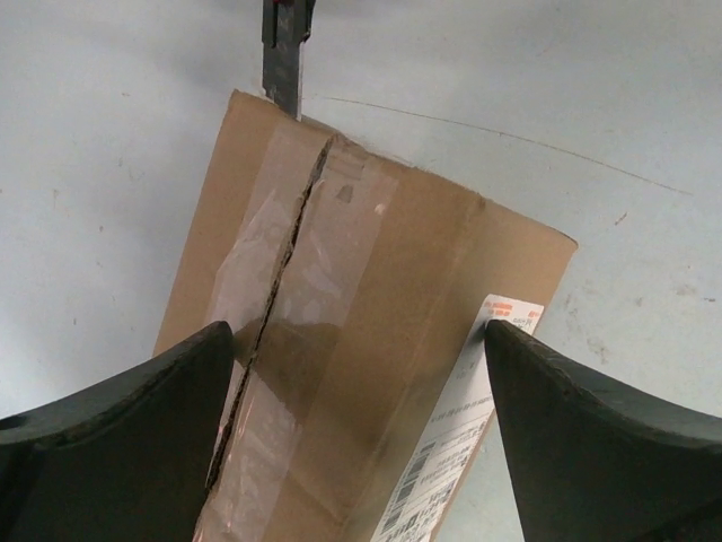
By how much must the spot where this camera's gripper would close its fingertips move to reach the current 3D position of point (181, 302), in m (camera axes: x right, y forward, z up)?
(-0.062, 0.020, 0.007)

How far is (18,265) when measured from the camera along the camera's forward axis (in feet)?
1.462

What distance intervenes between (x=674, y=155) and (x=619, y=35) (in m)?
0.058

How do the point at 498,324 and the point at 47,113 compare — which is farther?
the point at 47,113

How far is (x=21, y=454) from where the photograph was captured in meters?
0.058

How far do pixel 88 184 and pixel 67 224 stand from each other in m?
0.043

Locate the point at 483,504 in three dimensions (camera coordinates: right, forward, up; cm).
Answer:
(6.0, 23.6, -11.5)

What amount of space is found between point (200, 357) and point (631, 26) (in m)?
0.218

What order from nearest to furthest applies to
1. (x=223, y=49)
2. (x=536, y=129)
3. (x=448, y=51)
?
(x=536, y=129) → (x=448, y=51) → (x=223, y=49)

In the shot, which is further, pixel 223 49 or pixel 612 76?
pixel 223 49

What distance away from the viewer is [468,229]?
0.403ft

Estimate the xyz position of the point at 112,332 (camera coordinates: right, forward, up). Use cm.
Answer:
(-19.4, 37.8, -4.8)

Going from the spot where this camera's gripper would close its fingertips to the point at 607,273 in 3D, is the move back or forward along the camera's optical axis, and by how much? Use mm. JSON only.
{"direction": "forward", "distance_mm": 61}

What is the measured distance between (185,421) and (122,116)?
1.102 feet

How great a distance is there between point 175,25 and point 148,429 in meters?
0.339

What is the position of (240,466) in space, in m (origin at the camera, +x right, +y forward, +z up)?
(-0.039, 0.156, -0.063)

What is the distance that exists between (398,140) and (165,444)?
0.658 feet

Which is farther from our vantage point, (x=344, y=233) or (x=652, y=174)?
(x=652, y=174)

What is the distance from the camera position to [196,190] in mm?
333

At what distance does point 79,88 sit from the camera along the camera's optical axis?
0.401 m

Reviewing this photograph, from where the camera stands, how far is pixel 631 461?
68mm

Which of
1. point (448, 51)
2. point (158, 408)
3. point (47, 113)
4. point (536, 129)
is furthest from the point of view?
point (47, 113)

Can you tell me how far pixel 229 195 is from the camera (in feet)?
0.522

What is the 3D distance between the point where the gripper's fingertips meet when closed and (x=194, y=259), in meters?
0.063

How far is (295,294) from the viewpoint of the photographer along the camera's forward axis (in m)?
0.146

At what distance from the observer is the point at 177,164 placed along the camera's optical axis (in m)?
0.342

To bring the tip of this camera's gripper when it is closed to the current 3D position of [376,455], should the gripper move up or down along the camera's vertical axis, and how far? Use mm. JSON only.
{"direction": "down", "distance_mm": 34}
